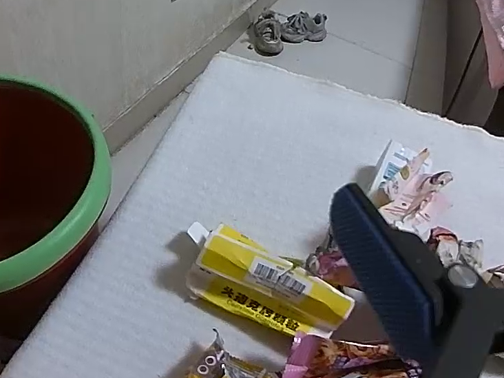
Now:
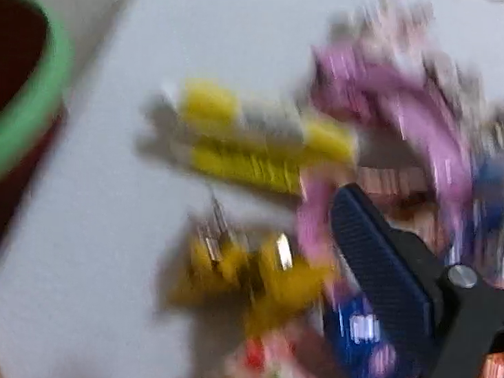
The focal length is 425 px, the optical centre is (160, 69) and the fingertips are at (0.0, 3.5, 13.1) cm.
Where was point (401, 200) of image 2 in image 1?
[378, 362]
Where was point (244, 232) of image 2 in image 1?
[237, 365]
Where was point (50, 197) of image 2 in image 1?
[72, 307]
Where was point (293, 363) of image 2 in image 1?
out of view
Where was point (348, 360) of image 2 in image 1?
out of view
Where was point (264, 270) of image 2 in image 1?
out of view
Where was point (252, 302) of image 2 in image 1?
out of view
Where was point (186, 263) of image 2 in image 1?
out of view
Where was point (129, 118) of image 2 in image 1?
[152, 246]
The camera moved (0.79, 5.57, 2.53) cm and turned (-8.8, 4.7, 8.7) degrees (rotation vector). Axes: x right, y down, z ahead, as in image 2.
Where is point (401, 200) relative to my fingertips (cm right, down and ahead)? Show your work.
In image 1: (378, 362)
Lens distortion: too large to triangulate
Estimated depth ≈ 21.0 cm
Right of the camera ≈ 14.0 cm
Down from the camera ≈ 7.6 cm
From the fingertips = (right, down, depth) − fingertips = (14.0, 7.6, 21.0) − (0.0, 3.5, 13.1) = (14.0, 4.1, 7.9) cm
Would closing now pinch that exact spot? no
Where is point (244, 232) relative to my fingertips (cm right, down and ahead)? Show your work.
In image 1: (237, 365)
Lens distortion: too large to triangulate
Estimated depth ≈ 24.6 cm
Right of the camera ≈ 5.2 cm
Down from the camera ≈ 10.1 cm
From the fingertips = (right, down, depth) − fingertips = (5.2, 10.1, 24.6) − (0.0, 3.5, 13.1) = (5.2, 6.6, 11.5) cm
Would closing now pinch that exact spot? no
